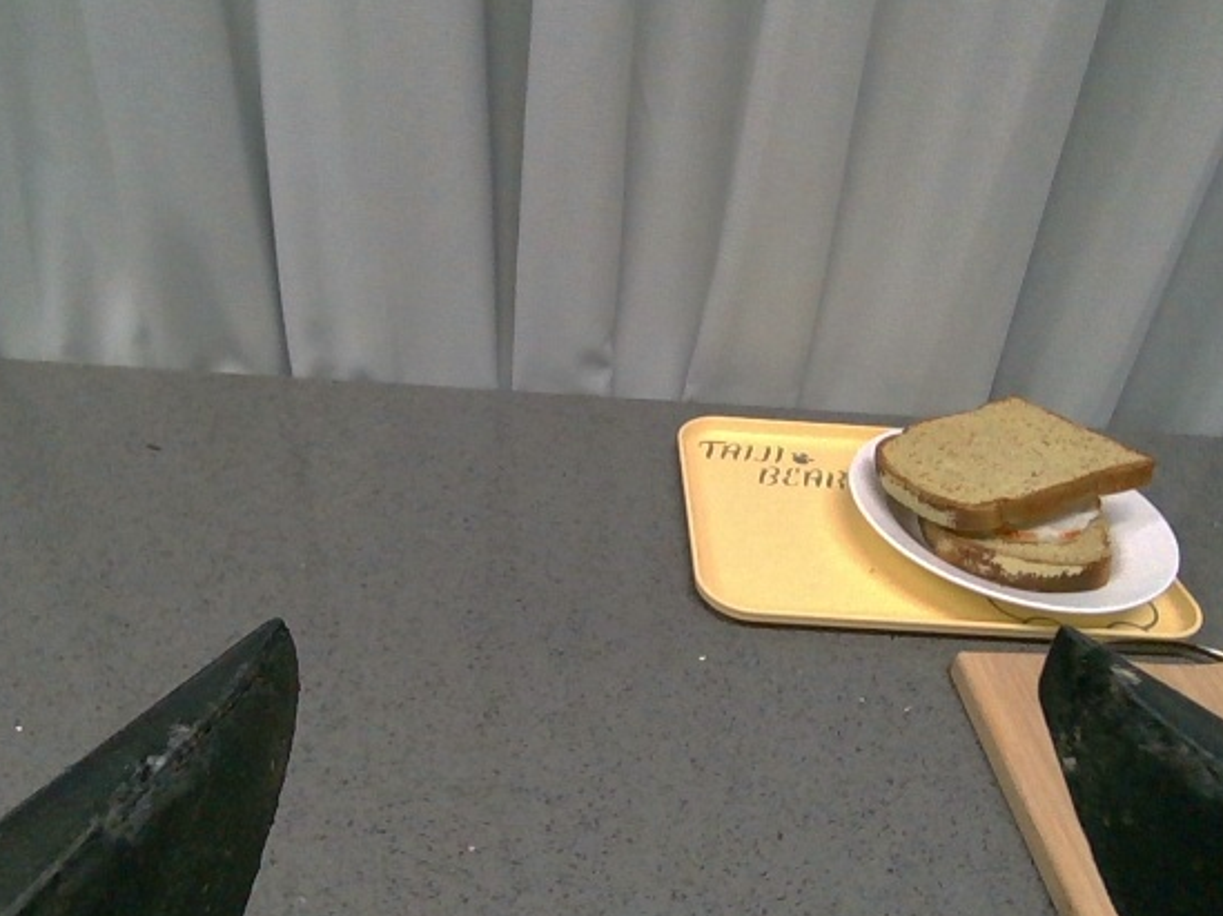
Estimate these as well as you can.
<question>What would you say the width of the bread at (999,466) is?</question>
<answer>14.9 cm</answer>
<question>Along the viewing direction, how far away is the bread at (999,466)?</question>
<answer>55.3 cm</answer>
